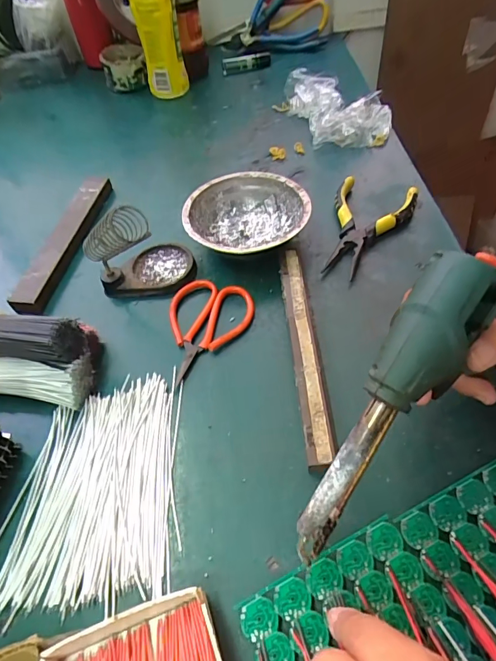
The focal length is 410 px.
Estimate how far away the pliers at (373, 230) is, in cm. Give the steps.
Edge pixels: (347, 176), (329, 271)
Actual span across the line of sight: about 10.0 cm
Span in the image = sqrt((347 - 329)^2 + (271 - 176)^2) = 97 px
Depth = focal length * actual span / span in the image = 410 * 10.0 / 97 = 42.3 cm
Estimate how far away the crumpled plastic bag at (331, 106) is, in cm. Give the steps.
Edge pixels: (285, 97), (391, 128)
Actual span across the line of sight: about 15.2 cm
Span in the image = sqrt((391 - 285)^2 + (128 - 97)^2) = 110 px
Depth = focal length * actual span / span in the image = 410 * 15.2 / 110 = 56.7 cm
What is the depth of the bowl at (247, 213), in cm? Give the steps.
Edge pixels: (181, 213), (311, 213)
Actual span across the line of sight: about 13.8 cm
Span in the image = 311 - 181 = 130 px
Depth = focal length * actual span / span in the image = 410 * 13.8 / 130 = 43.5 cm
